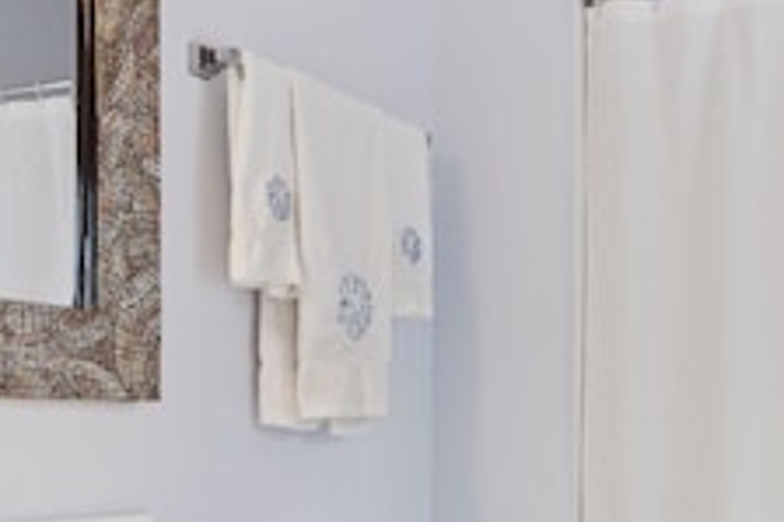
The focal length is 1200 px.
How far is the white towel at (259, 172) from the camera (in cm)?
179.7
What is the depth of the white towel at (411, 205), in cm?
214.1
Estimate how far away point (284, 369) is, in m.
1.907
